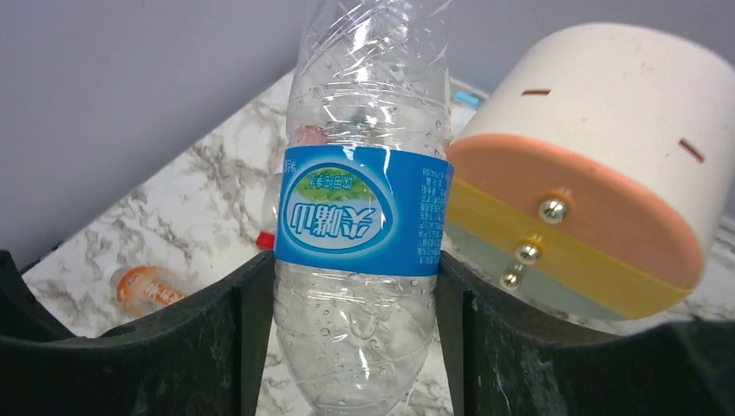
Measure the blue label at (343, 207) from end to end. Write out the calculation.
Actual size ≈ 5.5 cm
Edges: (280, 200), (443, 218)
Size in pixels = √((443 − 280)² + (218 − 200)²) = 164 px
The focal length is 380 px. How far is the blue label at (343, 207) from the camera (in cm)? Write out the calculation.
Distance from the camera = focal length × actual size ÷ size in pixels = 380 × 5.5 ÷ 164 = 12.7 cm
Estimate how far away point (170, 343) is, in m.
0.069
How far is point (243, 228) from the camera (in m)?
0.559
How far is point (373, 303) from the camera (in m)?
0.123
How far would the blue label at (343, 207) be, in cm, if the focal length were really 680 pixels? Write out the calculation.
Distance from the camera = focal length × actual size ÷ size in pixels = 680 × 5.5 ÷ 164 = 22.8 cm
